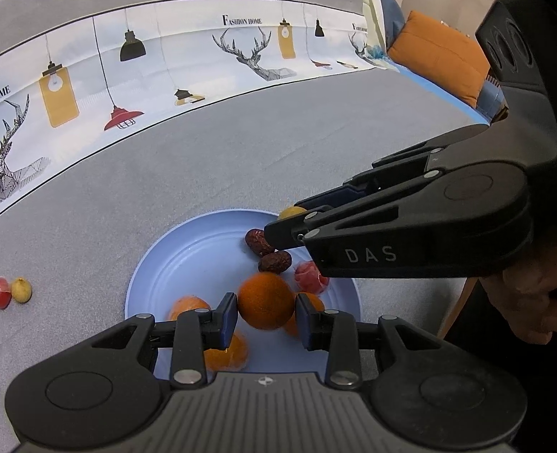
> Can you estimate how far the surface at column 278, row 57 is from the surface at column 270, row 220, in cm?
60.6 cm
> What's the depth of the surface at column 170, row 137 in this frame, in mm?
374 mm
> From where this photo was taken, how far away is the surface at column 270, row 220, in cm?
27.2 cm
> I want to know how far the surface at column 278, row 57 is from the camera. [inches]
25.7 in
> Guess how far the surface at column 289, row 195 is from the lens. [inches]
12.8 in
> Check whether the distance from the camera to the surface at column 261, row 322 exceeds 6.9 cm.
yes
